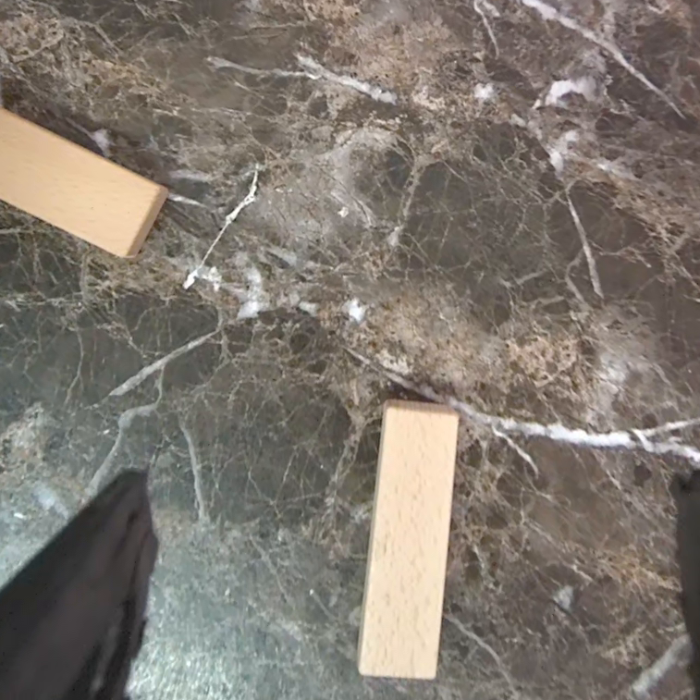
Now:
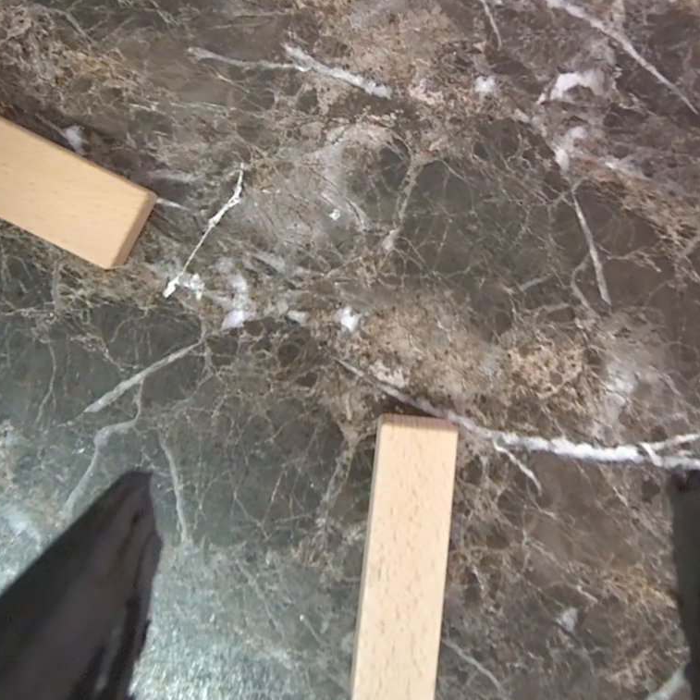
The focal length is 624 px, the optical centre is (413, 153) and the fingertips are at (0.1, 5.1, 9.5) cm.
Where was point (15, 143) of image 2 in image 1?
[41, 144]
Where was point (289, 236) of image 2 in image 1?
[301, 232]
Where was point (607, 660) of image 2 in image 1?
[602, 637]
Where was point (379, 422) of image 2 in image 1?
[385, 407]
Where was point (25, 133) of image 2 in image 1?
[54, 136]
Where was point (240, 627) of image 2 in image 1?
[254, 600]
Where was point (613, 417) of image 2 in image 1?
[606, 404]
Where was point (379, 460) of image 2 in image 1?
[385, 442]
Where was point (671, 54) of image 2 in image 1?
[659, 62]
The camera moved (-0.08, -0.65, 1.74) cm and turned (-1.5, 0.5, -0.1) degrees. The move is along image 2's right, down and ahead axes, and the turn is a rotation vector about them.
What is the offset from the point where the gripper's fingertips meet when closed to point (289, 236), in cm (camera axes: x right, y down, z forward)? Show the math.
Match in image 1: (301, 232)
Lens distortion: small
With the camera's turn undone = (301, 232) rotated by (1.5, -0.5, 0.1) degrees = (296, 215)
Parallax in y = 215 - 236 = -21 px
Pixels from centre = 215 - 153 = 62 px
Depth = (focal length × move down - pixels from centre × move ahead) / parallax = (624 × (-0.65) - 62 × 1.74) / (-21) = (-405.6 - 107.88) / (-21) = -513.48 / (-21) = 24.5 cm
Right of the camera ≈ -4.9 cm
Down from the camera ≈ 3.0 cm
Offset = (right, down, depth) - fingertips = (-4.9, 3.0, 24.5) - (0.1, 5.1, 9.5) = (-5.0, -2.1, 15.0) cm
Between the fingers? no
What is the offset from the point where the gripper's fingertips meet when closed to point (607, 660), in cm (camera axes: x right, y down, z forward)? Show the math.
Match in image 1: (602, 637)
Lens distortion: small
With the camera's turn undone = (602, 637) rotated by (1.5, -0.5, 0.1) degrees = (592, 610)
Parallax in y = 610 - 660 = -50 px
Pixels from centre = 610 - 153 = 457 px
Depth = (focal length × move down - pixels from centre × move ahead) / parallax = (624 × (-0.65) - 457 × 1.74) / (-50) = (-405.6 - 795.18) / (-50) = -1200.78 / (-50) = 24.0 cm
Right of the camera ≈ 7.5 cm
Down from the camera ≈ 18.2 cm
Offset = (right, down, depth) - fingertips = (7.5, 18.2, 24.0) - (0.1, 5.1, 9.5) = (7.4, 13.1, 14.5) cm
Between the fingers? no
